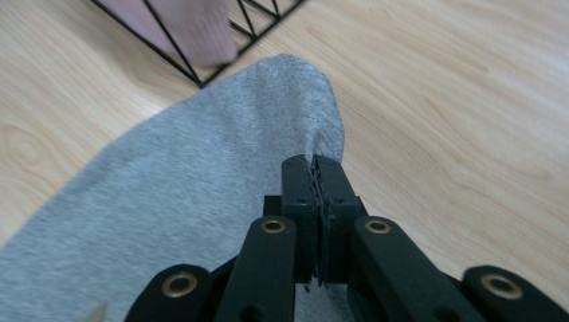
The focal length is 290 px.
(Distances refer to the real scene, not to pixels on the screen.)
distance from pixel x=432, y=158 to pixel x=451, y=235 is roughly 5 cm
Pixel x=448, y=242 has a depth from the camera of 18 cm.
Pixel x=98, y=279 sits 17 cm from the camera.
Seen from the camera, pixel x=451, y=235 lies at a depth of 19 cm.
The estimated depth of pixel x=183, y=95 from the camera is 23 cm.
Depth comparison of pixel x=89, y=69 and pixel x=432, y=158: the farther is pixel x=89, y=69.
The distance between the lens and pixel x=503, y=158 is 21 cm.
